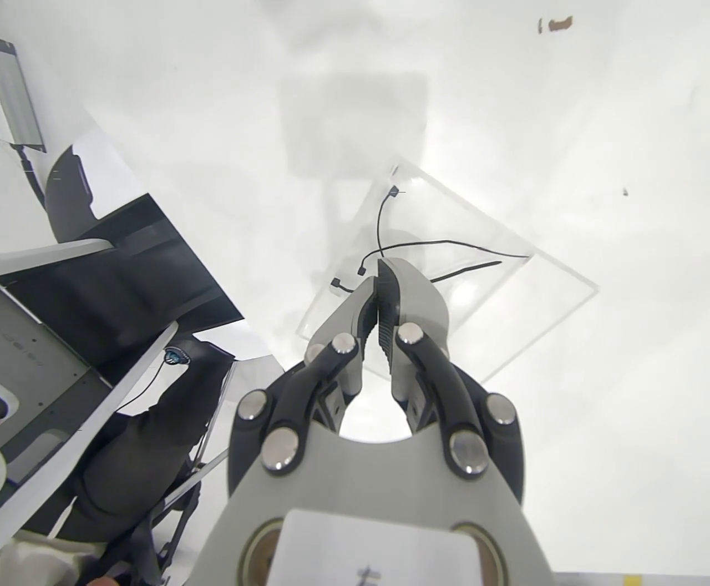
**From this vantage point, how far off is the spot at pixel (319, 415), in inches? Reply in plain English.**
Seen from the camera, the spot at pixel (319, 415) lies at a depth of 2.8in.

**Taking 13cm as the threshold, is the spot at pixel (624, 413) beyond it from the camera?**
yep

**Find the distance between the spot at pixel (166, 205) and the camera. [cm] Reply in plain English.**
The spot at pixel (166, 205) sits 14.5cm from the camera.

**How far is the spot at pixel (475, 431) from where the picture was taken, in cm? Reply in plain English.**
The spot at pixel (475, 431) is at a depth of 6.0cm.

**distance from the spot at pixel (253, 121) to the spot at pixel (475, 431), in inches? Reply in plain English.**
Measured point to point, the spot at pixel (253, 121) and the spot at pixel (475, 431) are 6.0in apart.

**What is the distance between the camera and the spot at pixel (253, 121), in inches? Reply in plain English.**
The distance between the lens and the spot at pixel (253, 121) is 4.8in.

